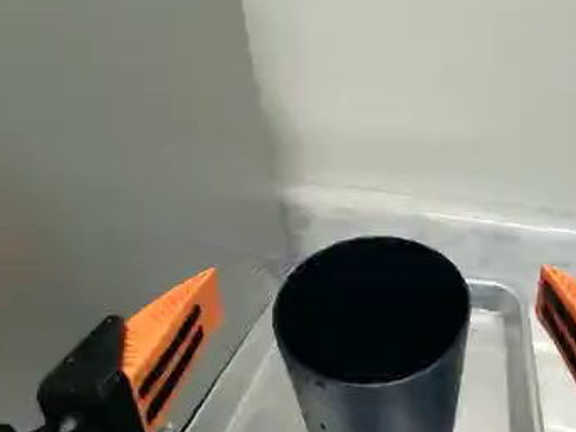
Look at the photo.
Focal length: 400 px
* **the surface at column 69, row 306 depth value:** 0.215 metres
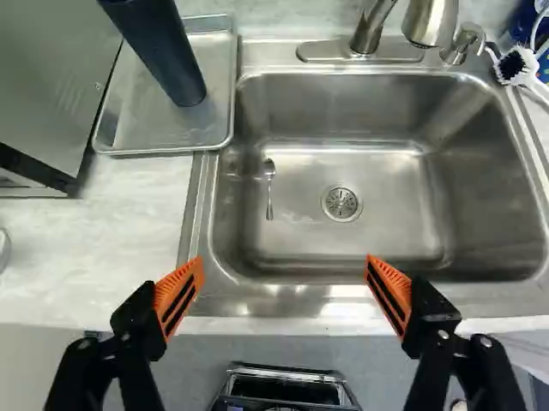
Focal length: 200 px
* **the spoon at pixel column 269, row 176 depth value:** 0.568 metres
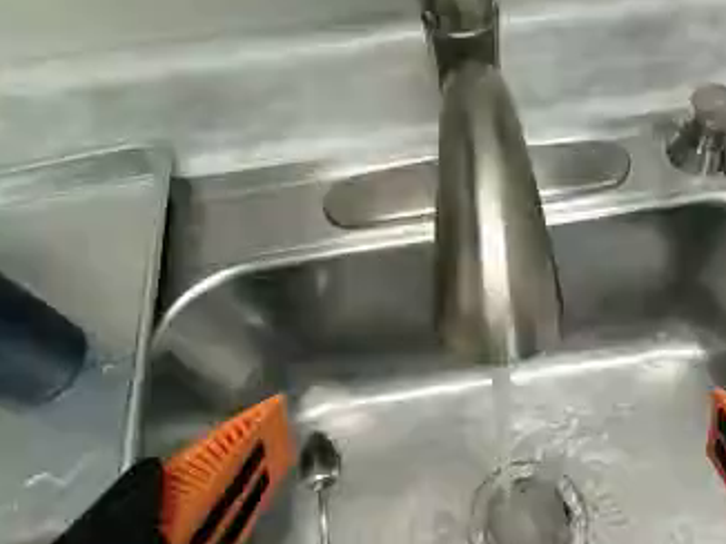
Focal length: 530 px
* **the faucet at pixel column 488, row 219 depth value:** 0.189 metres
